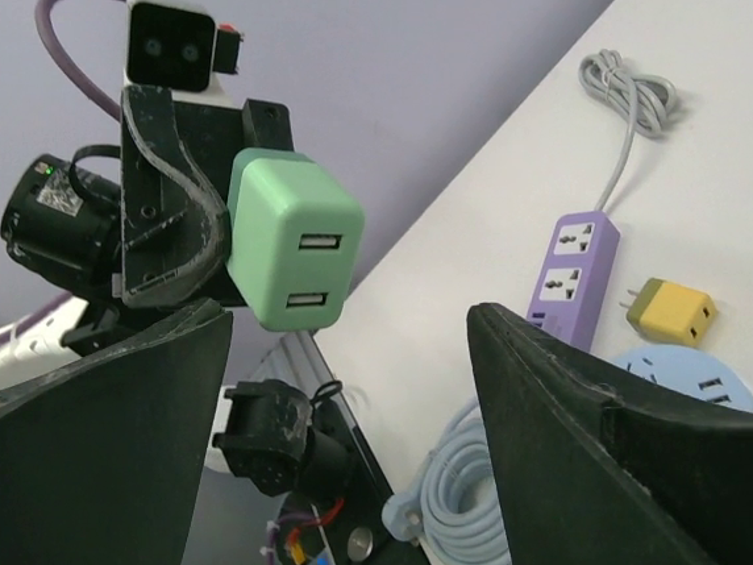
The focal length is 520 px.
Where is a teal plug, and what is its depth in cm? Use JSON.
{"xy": [296, 225], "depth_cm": 13.4}
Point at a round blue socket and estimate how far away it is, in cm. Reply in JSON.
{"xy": [691, 372], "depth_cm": 33.7}
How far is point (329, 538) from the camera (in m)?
0.50
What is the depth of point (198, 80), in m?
0.27
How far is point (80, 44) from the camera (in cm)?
57.9
